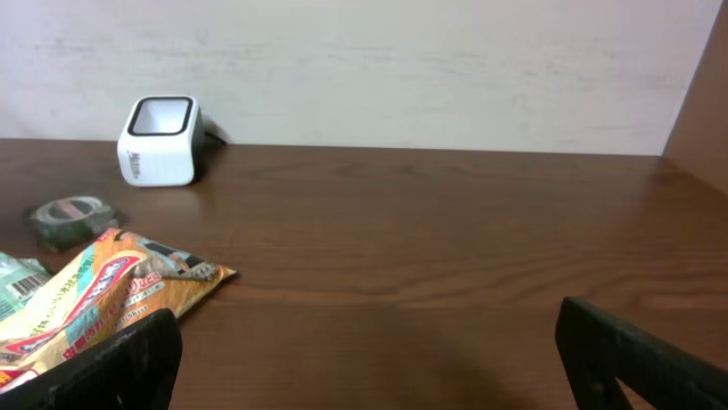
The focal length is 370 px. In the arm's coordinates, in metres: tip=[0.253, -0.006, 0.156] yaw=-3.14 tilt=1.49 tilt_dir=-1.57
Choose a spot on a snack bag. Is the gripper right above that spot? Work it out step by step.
Snack bag: pixel (130, 277)
Going straight down, the gripper lands: below the picture
Offset right in the picture ≈ -0.173 m
Offset up in the picture ≈ 0.148 m
Picture right, in the arm's axes = (cos(yaw), sin(yaw)) = (cos(-3.14), sin(-3.14)) = (-1.000, -0.002)
Picture up, in the arm's axes = (-sin(yaw), cos(yaw)) = (0.002, -1.000)
Move = offset right × picture right + offset up × picture up = -0.173 × (-1.000, -0.002) + 0.148 × (0.002, -1.000) = (0.173, -0.148) m
Goal = tip + move = (0.253, -0.006) + (0.173, -0.148) = (0.426, -0.154) m
Distance to move = √(0.173² + (-0.148)²) = 0.228 m
Lined up (within 0.02 m)? 0.228 ≥ 0.02, so no
